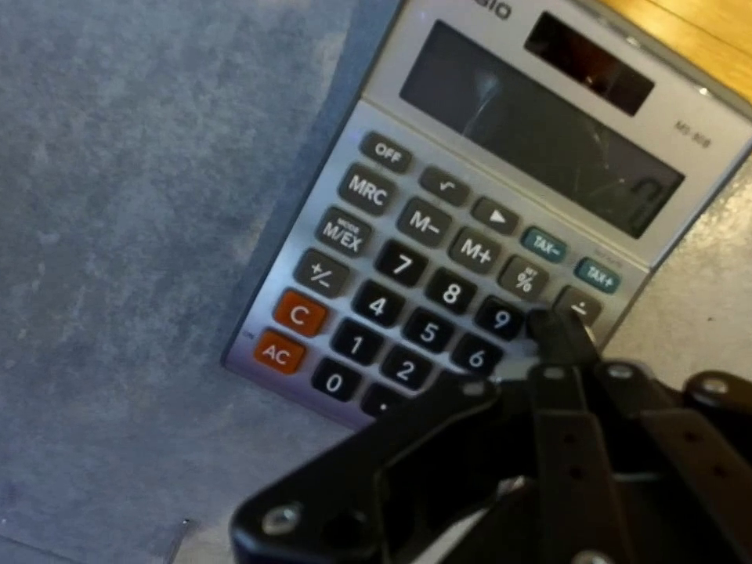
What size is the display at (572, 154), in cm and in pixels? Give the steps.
Physical span ≈ 8.3 cm
Opposite edges: (418, 57), (660, 209)
Span in the image = √((660 − 418)² + (209 − 57)²) = 286 px
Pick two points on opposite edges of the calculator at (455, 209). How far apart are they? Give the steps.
Physical span ≈ 10.3 cm
Opposite edges: (334, 138), (627, 311)
Span in the image = √((627 − 334)² + (311 − 138)²) = 340 px
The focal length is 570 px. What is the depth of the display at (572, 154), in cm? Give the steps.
Depth = focal length × physical span / span in the image = 570 × 8.3 / 286 = 16.5 cm
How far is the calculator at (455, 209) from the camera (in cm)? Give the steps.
Depth = focal length × physical span / span in the image = 570 × 10.3 / 340 = 17.3 cm
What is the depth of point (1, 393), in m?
0.185
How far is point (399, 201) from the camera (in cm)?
16.9
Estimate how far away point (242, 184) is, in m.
0.178
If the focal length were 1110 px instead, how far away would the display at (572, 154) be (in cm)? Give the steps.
Depth = focal length × physical span / span in the image = 1110 × 8.3 / 286 = 32.2 cm
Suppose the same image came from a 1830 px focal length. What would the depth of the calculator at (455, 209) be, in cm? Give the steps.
Depth = focal length × physical span / span in the image = 1830 × 10.3 / 340 = 55.4 cm
